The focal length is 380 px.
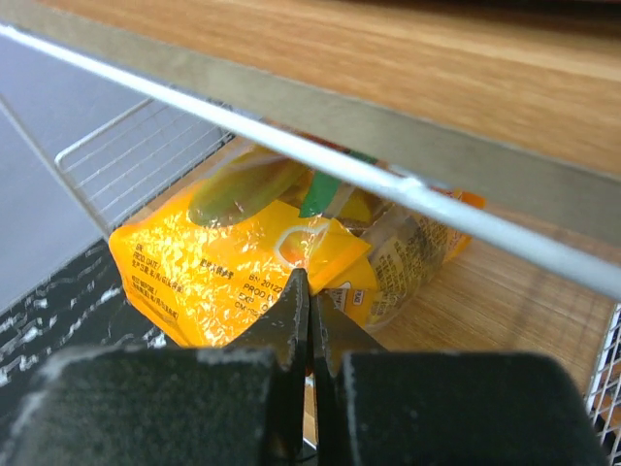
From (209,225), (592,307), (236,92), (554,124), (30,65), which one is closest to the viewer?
(554,124)

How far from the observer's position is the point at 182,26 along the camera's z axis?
0.070 meters

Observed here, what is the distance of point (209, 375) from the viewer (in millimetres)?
37

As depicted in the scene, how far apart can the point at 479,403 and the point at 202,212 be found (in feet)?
0.496

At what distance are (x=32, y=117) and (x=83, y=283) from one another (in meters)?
0.245

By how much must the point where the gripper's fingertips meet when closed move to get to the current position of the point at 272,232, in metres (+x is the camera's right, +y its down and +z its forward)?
(-0.015, -0.021, 0.004)

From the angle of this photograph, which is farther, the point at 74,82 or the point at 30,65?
the point at 74,82

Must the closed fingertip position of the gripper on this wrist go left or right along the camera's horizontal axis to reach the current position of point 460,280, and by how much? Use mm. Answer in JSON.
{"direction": "right", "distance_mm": 84}

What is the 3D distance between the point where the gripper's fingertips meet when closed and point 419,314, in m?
0.082

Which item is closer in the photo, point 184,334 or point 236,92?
point 236,92

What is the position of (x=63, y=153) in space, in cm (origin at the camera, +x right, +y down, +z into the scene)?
(-15.0, -5.0, 22.4)

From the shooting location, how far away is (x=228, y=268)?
0.490 feet

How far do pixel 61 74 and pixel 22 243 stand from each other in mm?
266

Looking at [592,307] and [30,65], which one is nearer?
[592,307]

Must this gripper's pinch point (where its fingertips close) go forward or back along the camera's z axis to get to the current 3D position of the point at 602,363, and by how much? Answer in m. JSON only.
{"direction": "forward", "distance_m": 0.027}

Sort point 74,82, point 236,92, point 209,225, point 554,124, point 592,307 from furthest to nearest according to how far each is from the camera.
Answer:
point 74,82
point 592,307
point 209,225
point 236,92
point 554,124

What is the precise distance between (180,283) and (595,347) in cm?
19.4

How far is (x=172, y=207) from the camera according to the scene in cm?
17.4

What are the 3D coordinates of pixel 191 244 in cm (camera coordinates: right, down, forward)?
(-5.2, 0.3, 15.9)

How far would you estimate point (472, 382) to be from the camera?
3.3 centimetres

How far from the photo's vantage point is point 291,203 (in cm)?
15.9

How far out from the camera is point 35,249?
60.8 centimetres

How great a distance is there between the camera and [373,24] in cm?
6.1

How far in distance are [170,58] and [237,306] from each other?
0.303ft

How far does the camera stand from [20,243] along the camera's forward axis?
58.7 centimetres

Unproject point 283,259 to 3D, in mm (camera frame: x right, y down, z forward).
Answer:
(-12, 8, 144)

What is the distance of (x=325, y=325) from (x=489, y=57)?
67 mm
